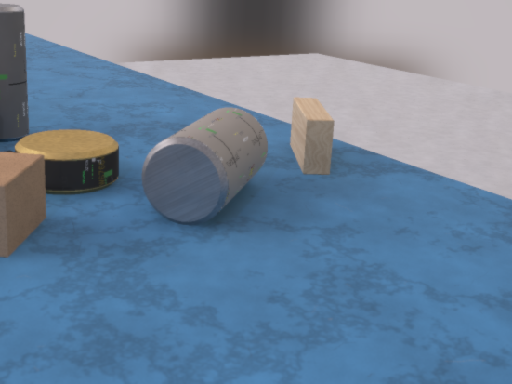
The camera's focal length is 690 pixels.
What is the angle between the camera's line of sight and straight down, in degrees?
Approx. 71°

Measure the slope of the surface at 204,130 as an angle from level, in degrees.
Approx. 8°

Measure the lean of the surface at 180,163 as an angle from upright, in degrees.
Approx. 0°

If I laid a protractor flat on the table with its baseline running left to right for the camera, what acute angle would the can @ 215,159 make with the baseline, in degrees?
Approx. 75°

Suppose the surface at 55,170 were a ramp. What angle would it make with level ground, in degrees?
Approx. 90°

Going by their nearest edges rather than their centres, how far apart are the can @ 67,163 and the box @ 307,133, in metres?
Approx. 0.17 m

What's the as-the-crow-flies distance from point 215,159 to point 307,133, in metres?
Approx. 0.17 m

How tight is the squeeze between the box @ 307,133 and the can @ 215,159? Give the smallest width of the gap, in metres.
Approx. 0.05 m

